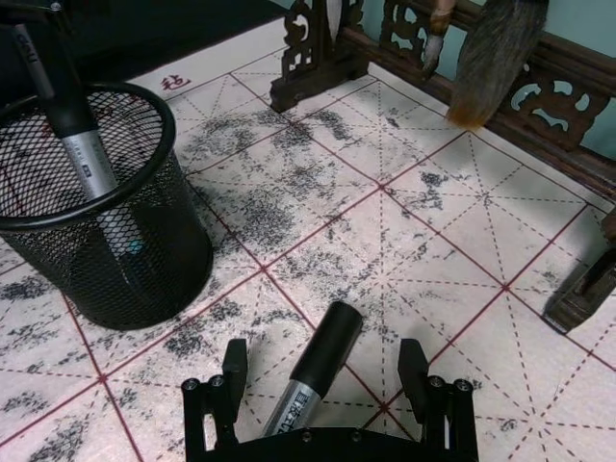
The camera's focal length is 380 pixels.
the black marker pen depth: 7 in
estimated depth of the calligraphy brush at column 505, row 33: 6 in
